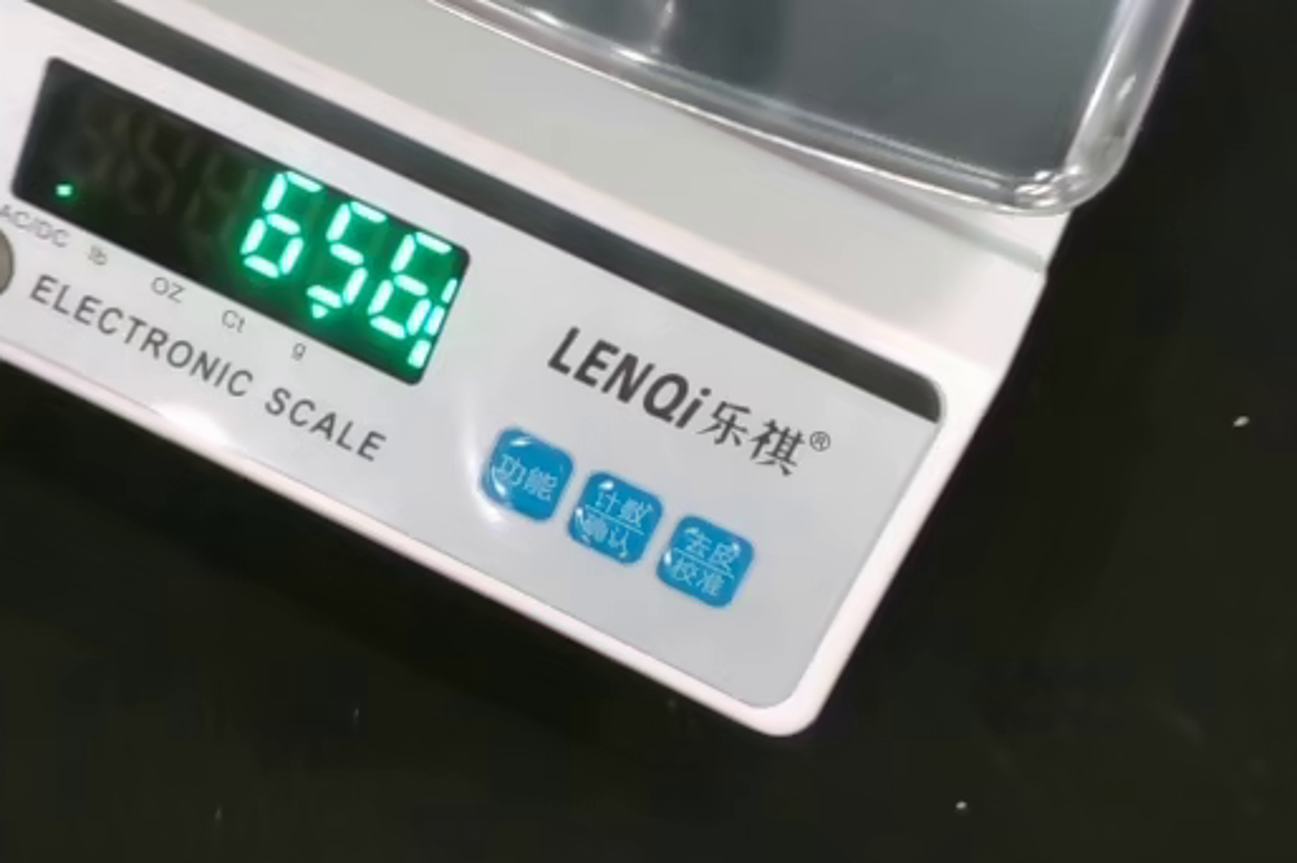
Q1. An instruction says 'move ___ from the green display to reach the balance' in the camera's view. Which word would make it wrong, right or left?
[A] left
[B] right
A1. [A] left

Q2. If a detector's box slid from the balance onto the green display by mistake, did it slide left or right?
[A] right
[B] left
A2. [B] left

